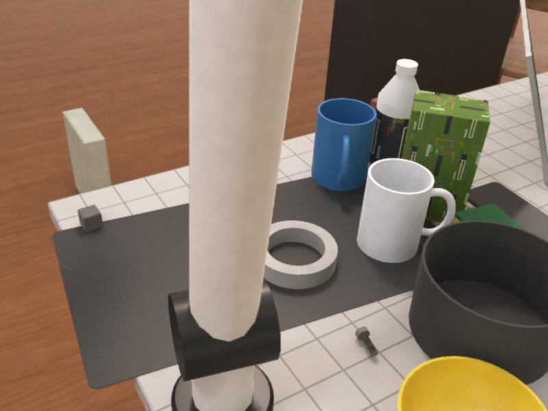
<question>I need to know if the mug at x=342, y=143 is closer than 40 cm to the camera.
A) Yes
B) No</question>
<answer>B</answer>
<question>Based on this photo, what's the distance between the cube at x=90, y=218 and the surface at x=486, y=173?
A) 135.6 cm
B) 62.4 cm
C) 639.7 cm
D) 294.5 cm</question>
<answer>B</answer>
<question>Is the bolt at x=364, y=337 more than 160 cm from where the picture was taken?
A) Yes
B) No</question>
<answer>B</answer>
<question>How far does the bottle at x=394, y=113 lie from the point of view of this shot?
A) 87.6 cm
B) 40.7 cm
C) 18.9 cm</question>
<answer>A</answer>
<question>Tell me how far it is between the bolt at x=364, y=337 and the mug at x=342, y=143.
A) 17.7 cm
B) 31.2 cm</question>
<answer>B</answer>
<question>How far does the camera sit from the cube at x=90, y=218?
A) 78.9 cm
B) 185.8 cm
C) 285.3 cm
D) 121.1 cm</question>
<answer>A</answer>
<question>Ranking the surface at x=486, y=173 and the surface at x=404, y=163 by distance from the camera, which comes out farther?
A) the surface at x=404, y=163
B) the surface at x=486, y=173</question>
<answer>B</answer>
